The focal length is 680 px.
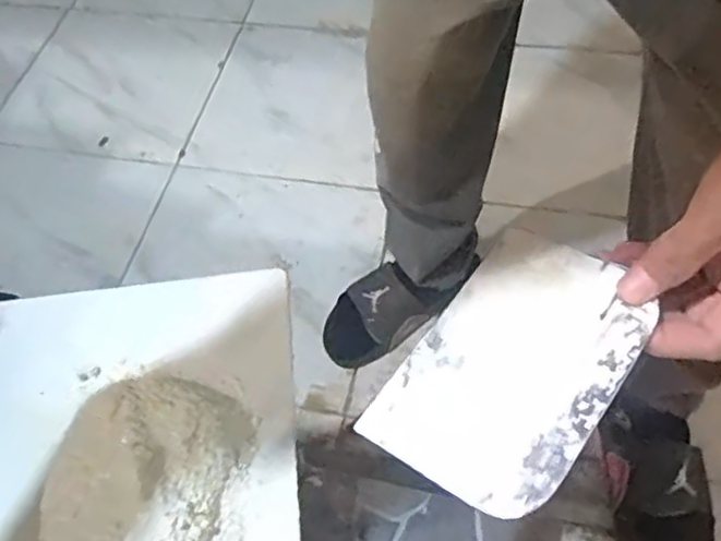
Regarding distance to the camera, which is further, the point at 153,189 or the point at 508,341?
the point at 153,189

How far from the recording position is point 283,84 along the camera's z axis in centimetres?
125.4

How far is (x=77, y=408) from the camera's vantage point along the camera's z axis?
1.594ft

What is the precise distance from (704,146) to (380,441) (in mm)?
365

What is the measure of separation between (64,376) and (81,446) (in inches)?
2.97

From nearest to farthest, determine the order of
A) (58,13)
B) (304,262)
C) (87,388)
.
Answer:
(87,388) < (304,262) < (58,13)

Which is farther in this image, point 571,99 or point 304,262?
point 571,99

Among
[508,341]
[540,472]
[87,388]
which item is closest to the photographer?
[540,472]

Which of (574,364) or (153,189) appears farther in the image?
(153,189)

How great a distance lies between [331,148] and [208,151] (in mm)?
220

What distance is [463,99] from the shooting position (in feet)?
2.154

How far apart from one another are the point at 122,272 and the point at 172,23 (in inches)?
28.64

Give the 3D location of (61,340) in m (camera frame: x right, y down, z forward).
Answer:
(-0.227, 0.053, 0.519)

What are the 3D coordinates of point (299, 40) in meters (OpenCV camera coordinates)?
(-0.116, -0.438, 1.302)

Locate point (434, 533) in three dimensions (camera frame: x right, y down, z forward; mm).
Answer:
(64, 229, 593)

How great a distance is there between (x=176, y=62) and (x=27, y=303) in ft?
3.511

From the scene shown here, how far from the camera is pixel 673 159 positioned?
0.573 m

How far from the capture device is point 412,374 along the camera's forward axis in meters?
0.348

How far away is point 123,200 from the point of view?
113.0cm

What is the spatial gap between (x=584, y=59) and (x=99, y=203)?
0.871 meters

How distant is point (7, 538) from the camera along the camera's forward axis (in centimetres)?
44.8

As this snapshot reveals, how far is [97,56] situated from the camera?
4.662 ft

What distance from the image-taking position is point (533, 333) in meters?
0.346
